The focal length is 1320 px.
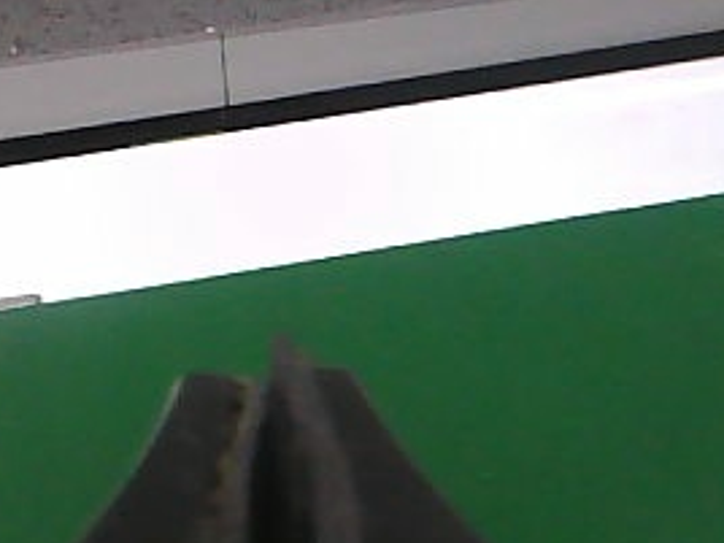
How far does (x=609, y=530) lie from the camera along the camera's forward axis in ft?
1.171

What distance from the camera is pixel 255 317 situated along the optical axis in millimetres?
415

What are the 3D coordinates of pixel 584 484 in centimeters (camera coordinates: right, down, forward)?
(5.9, 5.6, 36.8)

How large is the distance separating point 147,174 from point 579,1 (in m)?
0.212

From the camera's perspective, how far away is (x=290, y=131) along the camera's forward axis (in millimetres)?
601

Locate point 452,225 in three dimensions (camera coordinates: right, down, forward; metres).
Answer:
(0.037, -0.019, 0.552)

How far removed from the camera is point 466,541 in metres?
0.089

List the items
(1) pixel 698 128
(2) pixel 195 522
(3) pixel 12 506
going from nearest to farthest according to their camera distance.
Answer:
1. (2) pixel 195 522
2. (3) pixel 12 506
3. (1) pixel 698 128

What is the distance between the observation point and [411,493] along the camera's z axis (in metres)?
0.096

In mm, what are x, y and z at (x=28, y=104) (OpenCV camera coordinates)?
(-147, -74, 572)

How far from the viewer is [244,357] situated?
15.86 inches

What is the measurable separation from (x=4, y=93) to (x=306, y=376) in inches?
18.84

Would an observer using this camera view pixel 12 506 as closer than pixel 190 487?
No

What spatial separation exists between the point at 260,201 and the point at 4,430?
0.676ft

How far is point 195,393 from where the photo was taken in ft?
0.376

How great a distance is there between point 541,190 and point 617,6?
107 millimetres

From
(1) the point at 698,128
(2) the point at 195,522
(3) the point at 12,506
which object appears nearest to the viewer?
(2) the point at 195,522

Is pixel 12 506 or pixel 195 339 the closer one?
pixel 12 506

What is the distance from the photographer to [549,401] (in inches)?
15.32

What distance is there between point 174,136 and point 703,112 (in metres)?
0.240

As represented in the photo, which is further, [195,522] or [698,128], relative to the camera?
[698,128]

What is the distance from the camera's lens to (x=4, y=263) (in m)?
0.535

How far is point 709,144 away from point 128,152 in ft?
0.840
